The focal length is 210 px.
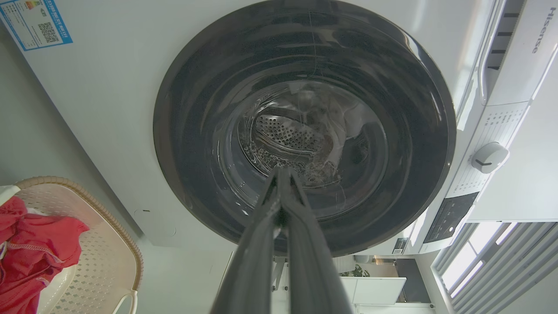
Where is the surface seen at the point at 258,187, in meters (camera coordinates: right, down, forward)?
(-0.044, 0.045, 0.465)

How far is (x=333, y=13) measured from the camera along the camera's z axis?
0.24 m

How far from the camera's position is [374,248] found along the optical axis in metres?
0.49

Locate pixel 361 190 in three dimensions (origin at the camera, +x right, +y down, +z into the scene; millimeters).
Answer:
(163, 47, 422)

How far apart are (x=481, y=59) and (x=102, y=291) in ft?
2.36

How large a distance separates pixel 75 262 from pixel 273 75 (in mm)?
490

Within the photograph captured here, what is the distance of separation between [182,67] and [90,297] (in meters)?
0.45

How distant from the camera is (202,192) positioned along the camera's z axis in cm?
43.0

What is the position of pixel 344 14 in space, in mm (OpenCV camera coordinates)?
(76, -175, 241)

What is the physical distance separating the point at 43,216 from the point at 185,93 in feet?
1.10

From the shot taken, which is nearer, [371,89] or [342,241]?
[371,89]

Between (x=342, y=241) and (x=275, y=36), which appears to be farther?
(x=342, y=241)

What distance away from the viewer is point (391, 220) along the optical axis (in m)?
0.40

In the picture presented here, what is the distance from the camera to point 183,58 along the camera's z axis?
0.29m

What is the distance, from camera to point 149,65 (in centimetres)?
33.0

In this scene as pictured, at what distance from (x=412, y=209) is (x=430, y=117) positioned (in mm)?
172

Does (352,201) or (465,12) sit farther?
(352,201)

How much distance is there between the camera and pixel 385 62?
0.27m

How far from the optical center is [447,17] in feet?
0.79

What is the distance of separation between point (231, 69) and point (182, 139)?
0.15 meters

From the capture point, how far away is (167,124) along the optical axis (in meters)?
0.35
